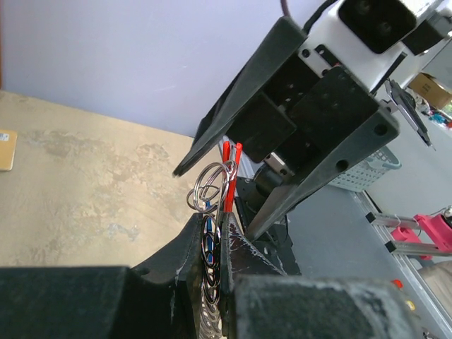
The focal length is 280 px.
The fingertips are 0.338 m off the table.
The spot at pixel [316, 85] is 0.404 m above the table.
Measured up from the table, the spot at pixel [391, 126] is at 0.410 m.
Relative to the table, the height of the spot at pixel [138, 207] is 0.000 m.
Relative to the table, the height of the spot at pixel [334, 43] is 0.430 m.
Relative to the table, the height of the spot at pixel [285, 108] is 0.378 m.
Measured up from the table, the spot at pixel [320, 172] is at 0.367 m.
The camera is 0.444 m above the table.
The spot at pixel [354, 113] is 0.402 m above the table.
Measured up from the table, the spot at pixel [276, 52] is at 0.410 m.
